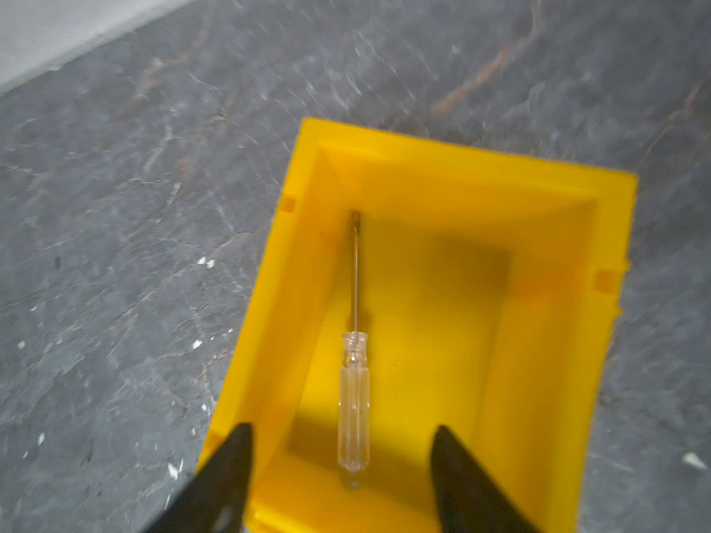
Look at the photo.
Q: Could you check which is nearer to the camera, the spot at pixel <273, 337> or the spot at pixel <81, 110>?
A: spot at pixel <273, 337>
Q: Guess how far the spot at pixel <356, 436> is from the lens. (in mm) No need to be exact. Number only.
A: 167
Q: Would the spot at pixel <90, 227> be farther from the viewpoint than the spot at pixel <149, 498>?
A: Yep.
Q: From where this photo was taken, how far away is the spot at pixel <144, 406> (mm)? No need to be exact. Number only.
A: 200
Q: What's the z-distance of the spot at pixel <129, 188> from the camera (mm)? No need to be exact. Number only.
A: 230
